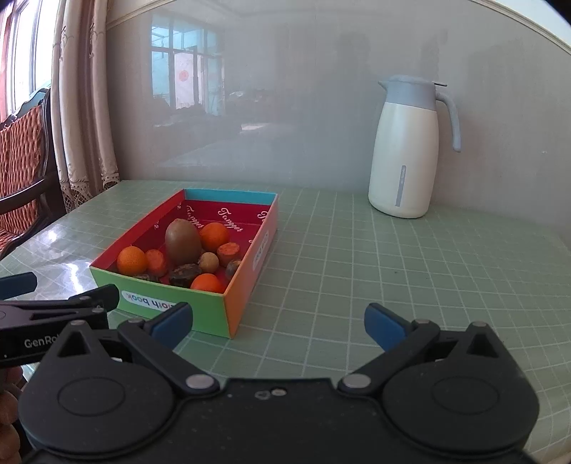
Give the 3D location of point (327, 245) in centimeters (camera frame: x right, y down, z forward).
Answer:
(7.0, 0.5, 38.4)

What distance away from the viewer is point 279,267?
0.34m

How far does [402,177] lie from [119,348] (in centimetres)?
46.4

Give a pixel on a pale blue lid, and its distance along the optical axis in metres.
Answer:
[410,94], 0.362 metres

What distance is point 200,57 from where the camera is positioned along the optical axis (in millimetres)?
515

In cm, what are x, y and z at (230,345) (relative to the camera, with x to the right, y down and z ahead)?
(-4.5, 9.5, 22.9)

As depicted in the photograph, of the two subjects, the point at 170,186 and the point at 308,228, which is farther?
the point at 170,186

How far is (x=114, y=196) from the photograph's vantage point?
0.56 m

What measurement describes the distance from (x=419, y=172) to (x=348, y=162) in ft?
0.60

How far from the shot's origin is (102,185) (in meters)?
0.69

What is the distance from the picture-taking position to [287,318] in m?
0.26

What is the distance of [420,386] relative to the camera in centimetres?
5.0

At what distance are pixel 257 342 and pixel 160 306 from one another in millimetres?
98

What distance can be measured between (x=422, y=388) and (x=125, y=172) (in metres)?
0.89

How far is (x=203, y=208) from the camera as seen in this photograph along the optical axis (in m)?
0.43

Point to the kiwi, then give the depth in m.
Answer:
(182, 242), 0.303 m

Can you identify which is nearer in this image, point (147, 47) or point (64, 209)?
point (147, 47)

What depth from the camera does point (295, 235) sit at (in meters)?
0.41

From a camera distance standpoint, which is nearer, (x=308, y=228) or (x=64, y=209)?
(x=308, y=228)

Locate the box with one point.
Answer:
[246,246]
